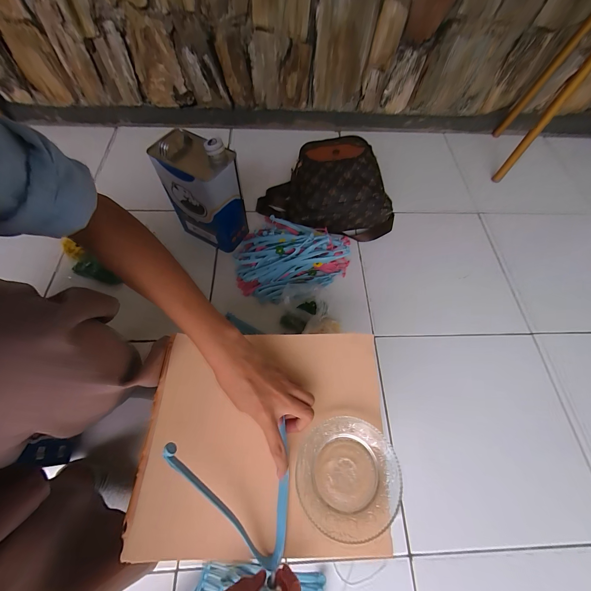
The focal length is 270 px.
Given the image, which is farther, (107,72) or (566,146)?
(566,146)

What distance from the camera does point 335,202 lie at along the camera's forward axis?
0.658 meters

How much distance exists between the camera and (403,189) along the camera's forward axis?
1.255m

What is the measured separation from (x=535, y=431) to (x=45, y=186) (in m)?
0.929

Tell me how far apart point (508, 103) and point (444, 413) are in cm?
101.9

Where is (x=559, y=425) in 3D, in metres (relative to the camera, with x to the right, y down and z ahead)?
(0.578, 0.285, 0.591)

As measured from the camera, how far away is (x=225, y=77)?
0.824m

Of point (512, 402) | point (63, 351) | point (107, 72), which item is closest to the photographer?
point (63, 351)

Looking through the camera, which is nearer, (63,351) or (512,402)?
(63,351)

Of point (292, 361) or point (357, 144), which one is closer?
point (292, 361)

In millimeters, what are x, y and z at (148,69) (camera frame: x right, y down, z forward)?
(-426, -656, 784)

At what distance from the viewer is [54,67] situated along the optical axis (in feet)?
2.544

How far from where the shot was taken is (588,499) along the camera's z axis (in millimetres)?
528

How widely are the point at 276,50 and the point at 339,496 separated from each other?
1075mm

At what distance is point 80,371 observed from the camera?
0.691ft

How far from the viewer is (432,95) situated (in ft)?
2.881

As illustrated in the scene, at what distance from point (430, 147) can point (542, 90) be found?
33.6cm

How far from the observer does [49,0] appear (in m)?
0.666

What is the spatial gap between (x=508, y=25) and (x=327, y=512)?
3.965 feet

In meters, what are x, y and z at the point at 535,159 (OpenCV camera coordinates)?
(0.918, -0.520, 1.031)

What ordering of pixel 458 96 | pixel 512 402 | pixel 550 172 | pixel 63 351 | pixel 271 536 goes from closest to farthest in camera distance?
pixel 63 351, pixel 271 536, pixel 512 402, pixel 458 96, pixel 550 172

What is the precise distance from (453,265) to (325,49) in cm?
69.5

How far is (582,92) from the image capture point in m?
0.904
